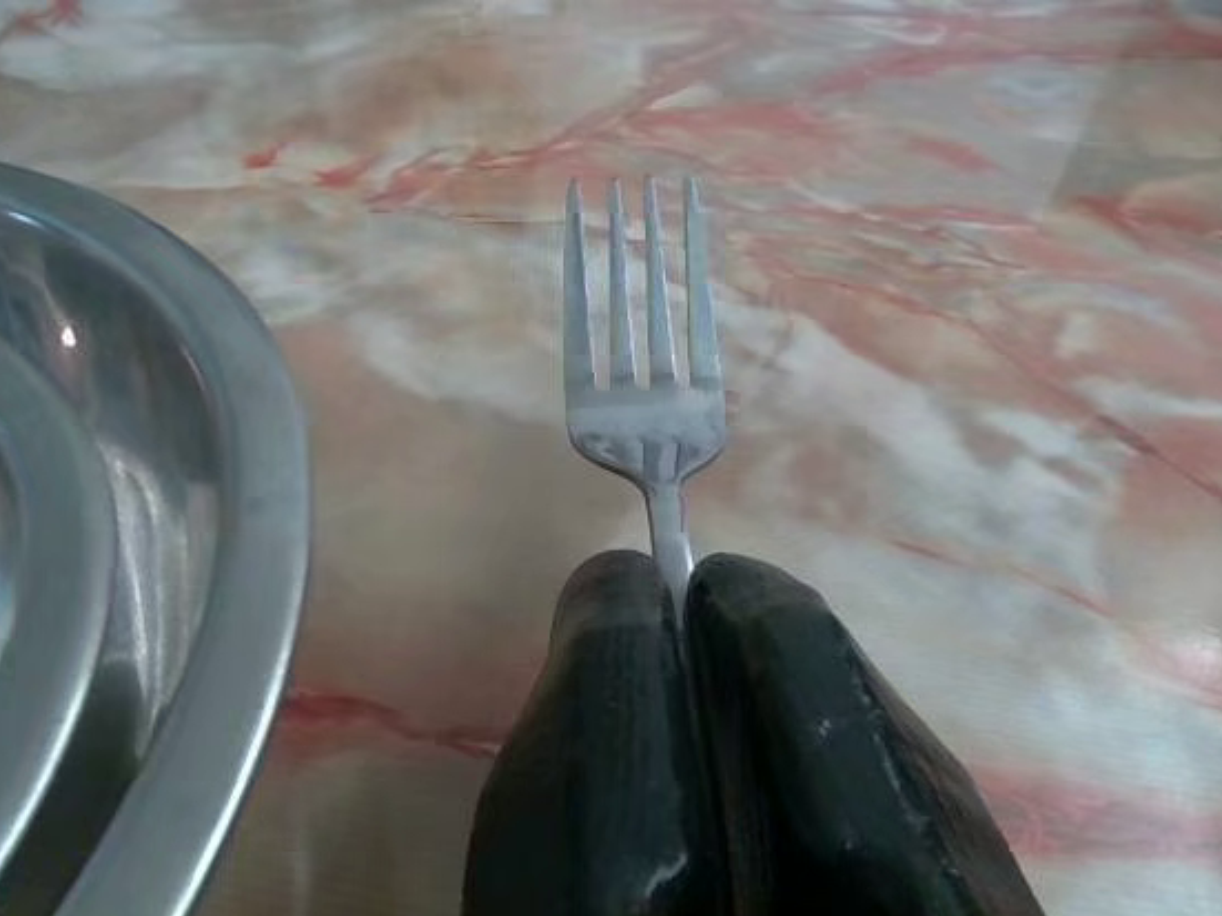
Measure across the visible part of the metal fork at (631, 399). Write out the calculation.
True size ≈ 2.4 cm
Opposite edges: (565, 402), (723, 396)
Size in the image = √((723 − 565)² + (402 − 396)²) = 158 px
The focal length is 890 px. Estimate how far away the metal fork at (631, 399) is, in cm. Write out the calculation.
Depth = focal length × true size ÷ size in the image = 890 × 2.4 ÷ 158 = 13.5 cm
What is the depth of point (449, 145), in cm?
24.3
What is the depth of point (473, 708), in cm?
12.0
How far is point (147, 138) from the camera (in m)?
0.24
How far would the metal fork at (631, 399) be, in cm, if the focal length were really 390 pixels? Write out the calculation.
Depth = focal length × true size ÷ size in the image = 390 × 2.4 ÷ 158 = 5.9 cm
